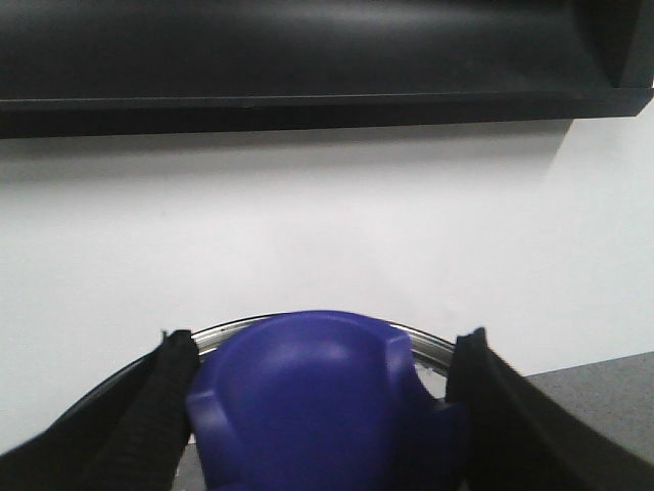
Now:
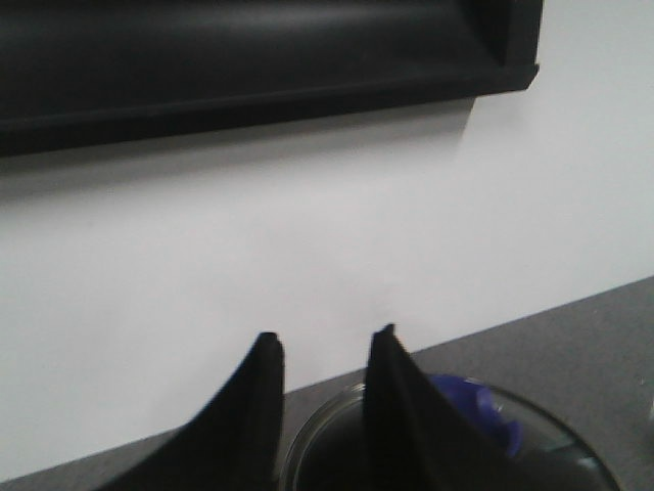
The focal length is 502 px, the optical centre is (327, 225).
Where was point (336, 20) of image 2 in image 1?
[444, 23]
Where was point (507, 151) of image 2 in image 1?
[600, 180]
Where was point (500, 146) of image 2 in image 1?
[593, 174]
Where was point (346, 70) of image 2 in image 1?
[450, 76]
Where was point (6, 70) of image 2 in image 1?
[111, 43]
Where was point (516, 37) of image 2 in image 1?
[636, 58]
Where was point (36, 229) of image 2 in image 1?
[114, 208]
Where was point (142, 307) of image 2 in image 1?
[205, 299]
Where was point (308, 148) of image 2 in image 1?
[391, 155]
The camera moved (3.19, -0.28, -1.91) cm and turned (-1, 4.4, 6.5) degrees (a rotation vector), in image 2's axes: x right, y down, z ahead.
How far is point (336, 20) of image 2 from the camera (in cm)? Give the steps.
Match in image 1: (444, 23)
Lens distortion: small
With the camera's turn undone = (444, 23) rotated by (1, -4.4, -6.5) degrees = (381, 6)
Shift in x = 381 - 336 = 45 px
Pixels from centre = 381 - 327 = 54 px
Depth = (focal length * move right - pixels from centre * move ahead) / shift = (502 * 3.19 - 54 * (-1.91)) / 45 = (1601.38 - (-103.14)) / 45 = 1704.52 / 45 = 37.9 cm
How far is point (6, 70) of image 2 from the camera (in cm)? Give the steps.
Match in image 1: (111, 43)
Lens distortion: small
With the camera's turn undone = (111, 43) rotated by (1, -4.4, -6.5) degrees = (41, 55)
Shift in x = 41 - 6 = 35 px
Pixels from centre = 41 - 327 = -286 px
Depth = (focal length * move right - pixels from centre * move ahead) / shift = (502 * 3.19 - (-286) * (-1.91)) / 35 = (1601.38 - 546.26) / 35 = 1055.12 / 35 = 30.1 cm
